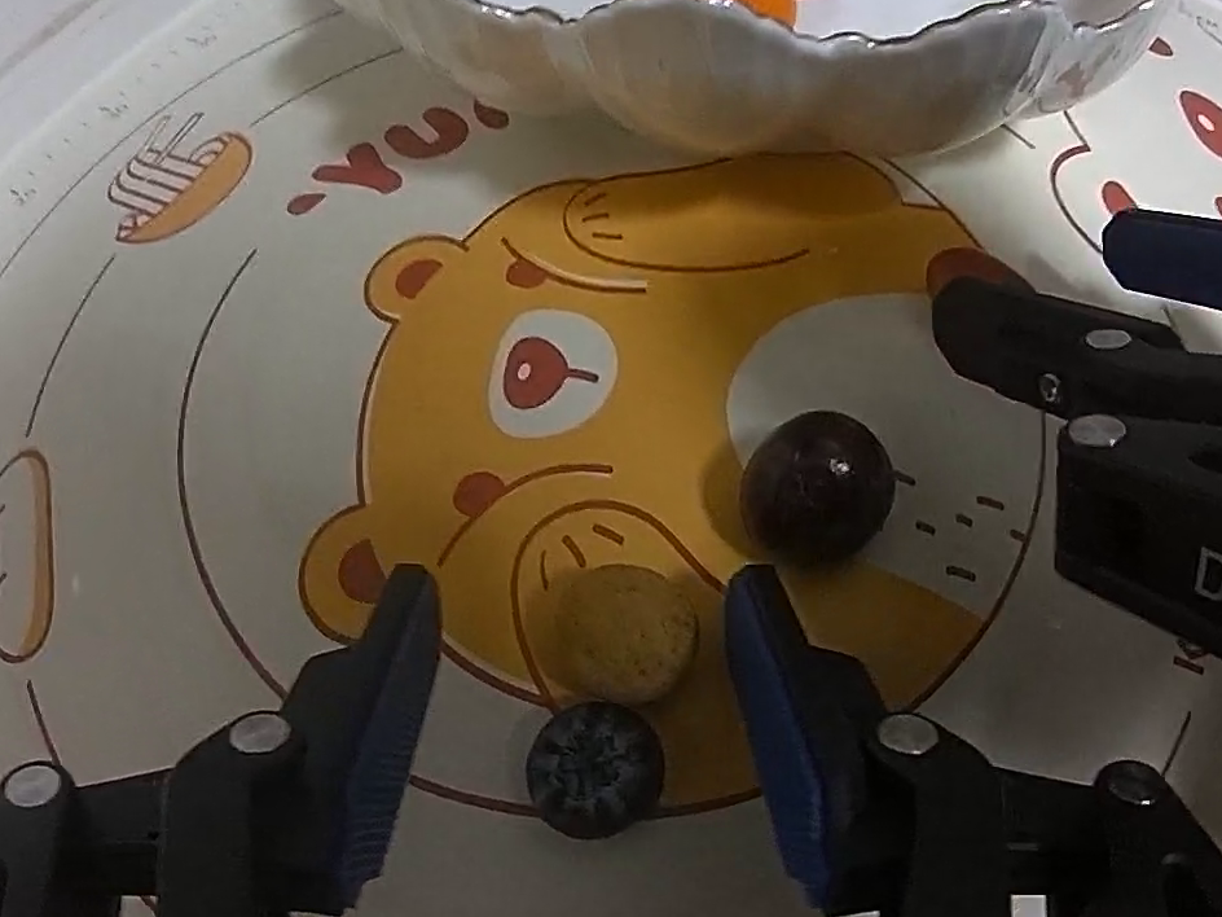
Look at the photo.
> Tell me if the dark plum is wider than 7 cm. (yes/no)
No.
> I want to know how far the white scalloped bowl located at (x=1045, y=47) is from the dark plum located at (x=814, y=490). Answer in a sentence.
The distance is about 9.7 cm.
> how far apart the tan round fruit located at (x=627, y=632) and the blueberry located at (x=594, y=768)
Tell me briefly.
Approximately 2.2 cm.
